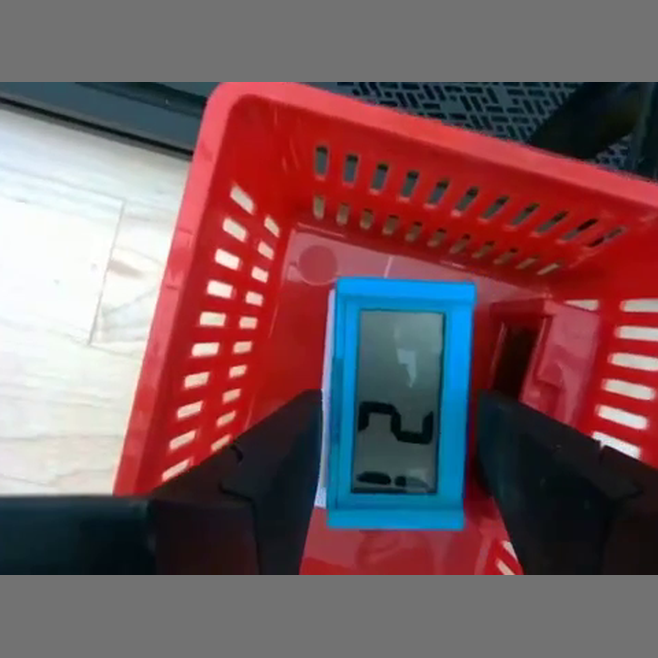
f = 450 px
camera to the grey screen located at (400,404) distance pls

103 millimetres

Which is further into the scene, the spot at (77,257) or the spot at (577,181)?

the spot at (77,257)

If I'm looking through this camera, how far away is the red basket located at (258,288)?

131 millimetres

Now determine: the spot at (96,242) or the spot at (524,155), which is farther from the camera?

the spot at (96,242)

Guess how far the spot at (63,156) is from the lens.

149 millimetres

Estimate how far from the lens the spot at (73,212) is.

148 millimetres

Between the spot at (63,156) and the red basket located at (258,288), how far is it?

81 millimetres

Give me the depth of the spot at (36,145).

149 millimetres

